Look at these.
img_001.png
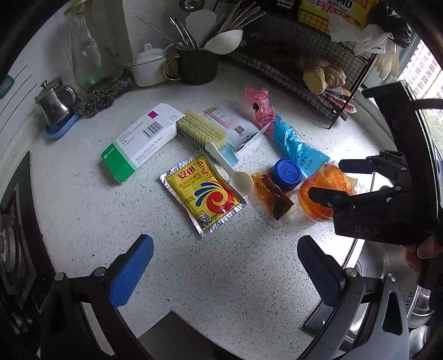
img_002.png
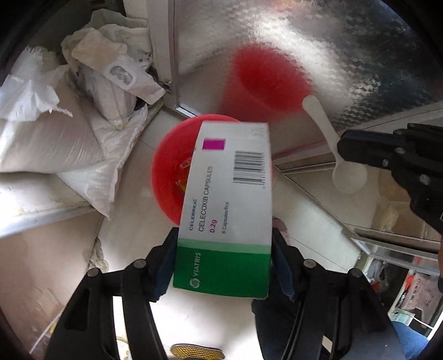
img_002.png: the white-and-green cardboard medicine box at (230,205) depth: 9.3 centimeters
